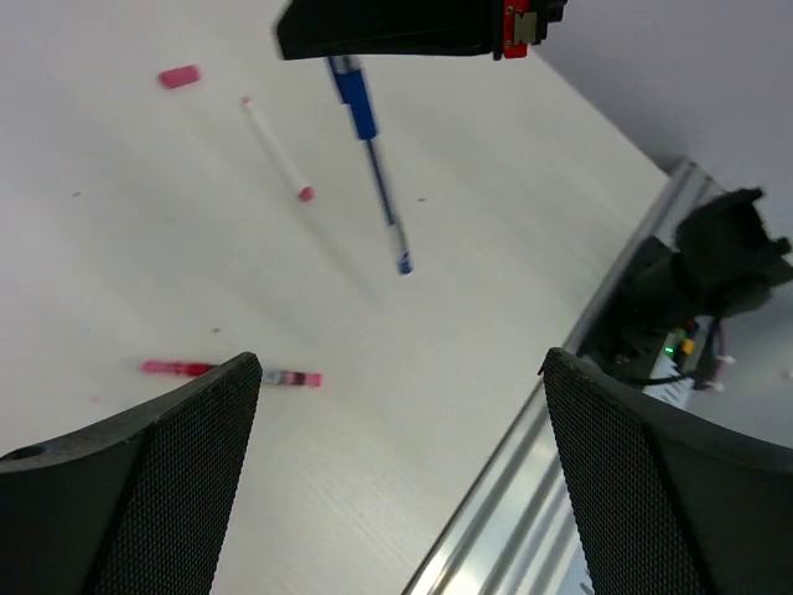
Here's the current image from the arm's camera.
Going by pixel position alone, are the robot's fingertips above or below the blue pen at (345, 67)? below
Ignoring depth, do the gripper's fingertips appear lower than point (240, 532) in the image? no
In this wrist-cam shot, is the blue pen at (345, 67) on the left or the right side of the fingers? left
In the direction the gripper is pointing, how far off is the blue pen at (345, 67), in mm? 114
